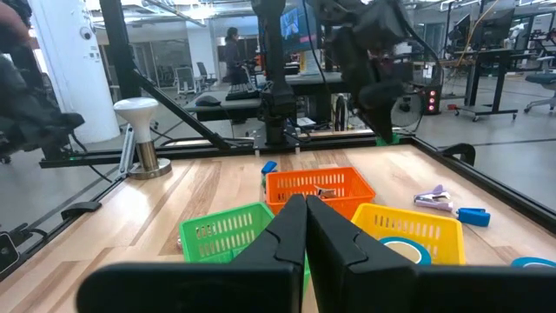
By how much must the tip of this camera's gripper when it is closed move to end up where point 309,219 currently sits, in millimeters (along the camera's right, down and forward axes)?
(-1, 0, -22)

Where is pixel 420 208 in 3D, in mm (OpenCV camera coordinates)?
(229, 81, 455)

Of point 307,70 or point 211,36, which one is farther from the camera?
point 211,36

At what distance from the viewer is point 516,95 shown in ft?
14.006

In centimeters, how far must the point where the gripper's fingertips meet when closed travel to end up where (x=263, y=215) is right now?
27.5

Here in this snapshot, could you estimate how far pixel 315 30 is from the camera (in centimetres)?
96.9

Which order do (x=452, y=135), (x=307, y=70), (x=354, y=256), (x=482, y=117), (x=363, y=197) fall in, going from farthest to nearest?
(x=482, y=117) > (x=452, y=135) > (x=307, y=70) > (x=363, y=197) > (x=354, y=256)

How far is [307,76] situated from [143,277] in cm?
123.1

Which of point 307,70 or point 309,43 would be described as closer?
point 309,43

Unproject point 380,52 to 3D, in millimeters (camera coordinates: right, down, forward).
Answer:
(161, -167, 444)

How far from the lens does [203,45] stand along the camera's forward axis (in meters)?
4.047

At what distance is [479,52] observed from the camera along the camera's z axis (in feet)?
11.093

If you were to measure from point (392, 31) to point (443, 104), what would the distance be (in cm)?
426.2

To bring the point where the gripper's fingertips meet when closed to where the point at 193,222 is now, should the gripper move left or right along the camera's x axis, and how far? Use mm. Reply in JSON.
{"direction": "left", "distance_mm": 118}

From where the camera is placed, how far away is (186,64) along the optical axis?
408.8 centimetres

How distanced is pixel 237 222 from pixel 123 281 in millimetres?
352

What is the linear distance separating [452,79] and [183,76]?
392.5cm

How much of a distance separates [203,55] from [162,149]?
3675 millimetres

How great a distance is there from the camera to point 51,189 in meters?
2.366

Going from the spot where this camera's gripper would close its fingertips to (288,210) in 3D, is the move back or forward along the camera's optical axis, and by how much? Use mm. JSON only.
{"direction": "back", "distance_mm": 21}

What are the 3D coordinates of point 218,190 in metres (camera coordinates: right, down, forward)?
(-0.120, 0.065, 0.564)

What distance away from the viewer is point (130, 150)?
666 millimetres

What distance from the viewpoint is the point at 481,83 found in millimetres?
4342

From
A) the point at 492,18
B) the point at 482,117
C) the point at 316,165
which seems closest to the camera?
the point at 316,165

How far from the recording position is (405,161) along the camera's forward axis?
0.641 metres

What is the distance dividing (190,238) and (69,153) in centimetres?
61.5

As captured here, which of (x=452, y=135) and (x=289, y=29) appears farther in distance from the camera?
(x=452, y=135)
